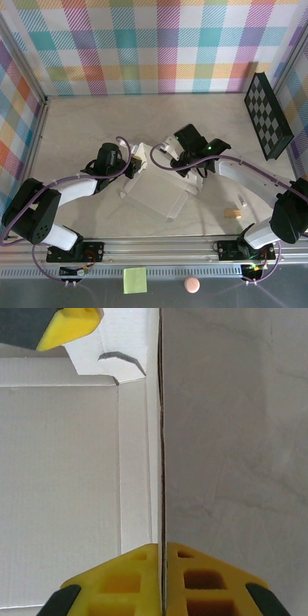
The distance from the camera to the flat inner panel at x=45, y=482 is 22.8 centimeters.
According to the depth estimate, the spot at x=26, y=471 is 22.7 centimeters from the camera.
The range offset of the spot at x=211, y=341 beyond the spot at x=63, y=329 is 12.0 centimeters.
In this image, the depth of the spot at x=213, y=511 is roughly 23.8 centimeters.
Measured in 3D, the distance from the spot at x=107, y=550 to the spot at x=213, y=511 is 10.4 centimeters.
